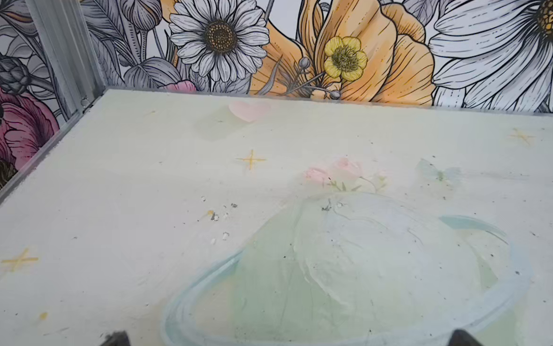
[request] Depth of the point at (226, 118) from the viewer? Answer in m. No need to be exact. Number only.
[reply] 0.39
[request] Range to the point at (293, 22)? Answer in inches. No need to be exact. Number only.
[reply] 16
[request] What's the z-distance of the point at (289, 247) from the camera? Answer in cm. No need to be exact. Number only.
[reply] 25
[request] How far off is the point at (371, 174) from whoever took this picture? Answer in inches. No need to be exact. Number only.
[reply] 13
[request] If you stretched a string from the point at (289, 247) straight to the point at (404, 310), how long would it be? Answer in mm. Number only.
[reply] 93
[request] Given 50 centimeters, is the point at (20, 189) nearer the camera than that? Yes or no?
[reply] yes
